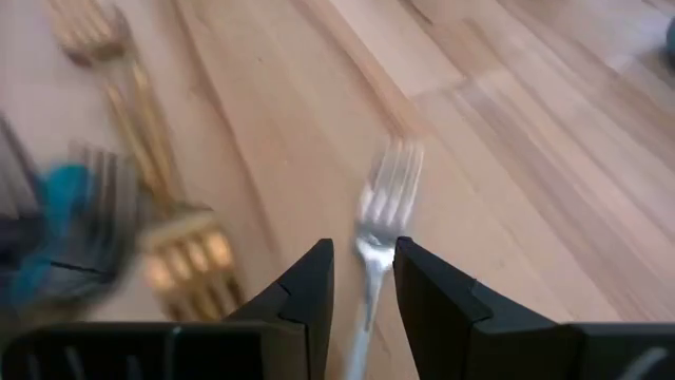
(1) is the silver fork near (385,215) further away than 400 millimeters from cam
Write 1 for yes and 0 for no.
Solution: 0
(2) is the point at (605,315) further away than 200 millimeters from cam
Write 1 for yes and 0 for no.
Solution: 0
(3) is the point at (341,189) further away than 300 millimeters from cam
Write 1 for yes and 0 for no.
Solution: 0
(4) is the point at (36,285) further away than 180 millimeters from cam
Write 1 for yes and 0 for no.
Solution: 0
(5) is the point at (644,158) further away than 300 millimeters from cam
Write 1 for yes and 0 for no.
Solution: 0
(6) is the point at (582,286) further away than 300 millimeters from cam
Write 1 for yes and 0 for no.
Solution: 0
